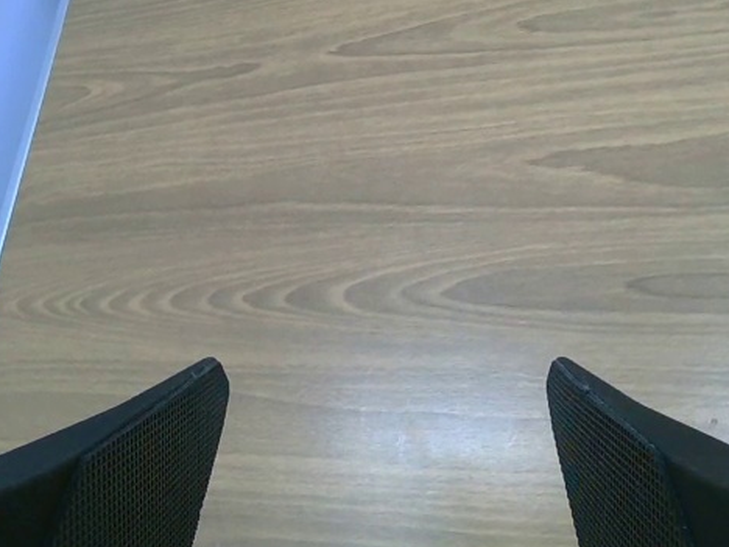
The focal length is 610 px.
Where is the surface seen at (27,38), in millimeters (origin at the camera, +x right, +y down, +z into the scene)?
(-275, -192, 524)

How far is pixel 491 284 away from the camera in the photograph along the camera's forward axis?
1.062ft

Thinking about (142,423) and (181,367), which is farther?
(181,367)

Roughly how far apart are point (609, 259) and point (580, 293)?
0.024m

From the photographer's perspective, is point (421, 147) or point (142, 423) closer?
point (142, 423)

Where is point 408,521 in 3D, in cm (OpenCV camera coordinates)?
(2.2, 12.3, 29.8)

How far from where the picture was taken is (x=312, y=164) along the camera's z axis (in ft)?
1.260

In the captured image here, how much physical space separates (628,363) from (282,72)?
0.933 ft

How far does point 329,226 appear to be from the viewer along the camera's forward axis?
36.5 centimetres

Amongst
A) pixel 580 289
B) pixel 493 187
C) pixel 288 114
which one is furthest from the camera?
pixel 288 114

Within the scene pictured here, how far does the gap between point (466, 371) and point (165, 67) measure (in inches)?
12.13

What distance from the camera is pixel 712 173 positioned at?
306 mm

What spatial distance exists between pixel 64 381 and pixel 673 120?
1.280 ft

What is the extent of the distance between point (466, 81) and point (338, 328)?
6.57 inches

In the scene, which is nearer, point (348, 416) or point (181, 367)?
point (348, 416)

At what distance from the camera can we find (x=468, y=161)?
1.153 feet

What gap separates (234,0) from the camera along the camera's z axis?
450 millimetres

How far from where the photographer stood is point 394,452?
311mm

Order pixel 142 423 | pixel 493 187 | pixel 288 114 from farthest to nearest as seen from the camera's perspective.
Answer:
pixel 288 114 > pixel 493 187 > pixel 142 423

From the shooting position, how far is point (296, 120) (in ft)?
1.307

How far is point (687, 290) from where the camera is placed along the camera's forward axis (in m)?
0.291

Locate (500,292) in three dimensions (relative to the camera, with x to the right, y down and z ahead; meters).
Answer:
(0.073, 0.010, 0.321)

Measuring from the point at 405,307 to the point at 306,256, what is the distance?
70 millimetres
